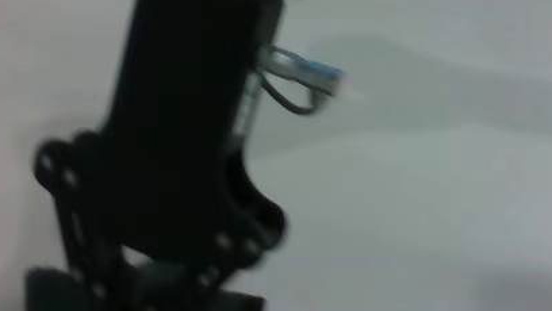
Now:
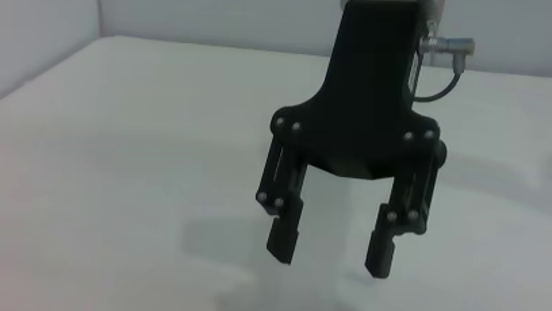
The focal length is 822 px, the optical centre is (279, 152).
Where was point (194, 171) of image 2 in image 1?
[111, 15]
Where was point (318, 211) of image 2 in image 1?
hidden
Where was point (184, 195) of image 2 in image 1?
[98, 42]
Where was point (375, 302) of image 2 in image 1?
[300, 177]
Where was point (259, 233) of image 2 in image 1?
hidden
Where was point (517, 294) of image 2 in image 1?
[448, 178]
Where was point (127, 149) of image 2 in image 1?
out of view
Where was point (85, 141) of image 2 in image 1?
out of view
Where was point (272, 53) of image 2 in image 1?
out of view
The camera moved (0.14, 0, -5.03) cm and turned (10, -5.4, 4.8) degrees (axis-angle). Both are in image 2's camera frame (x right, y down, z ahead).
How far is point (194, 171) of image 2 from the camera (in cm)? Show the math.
In image 1: (111, 15)
Lens distortion: small
Without the rotation = (111, 15) rotated by (-10, 5.4, -4.8) degrees = (187, 171)
Disparity in x = 187 − 194 = -7 px, too small to triangulate
Depth ≈ 65.7 cm
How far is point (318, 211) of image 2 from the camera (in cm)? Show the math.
In image 1: hidden, so can't triangulate
Depth ≈ 60.4 cm
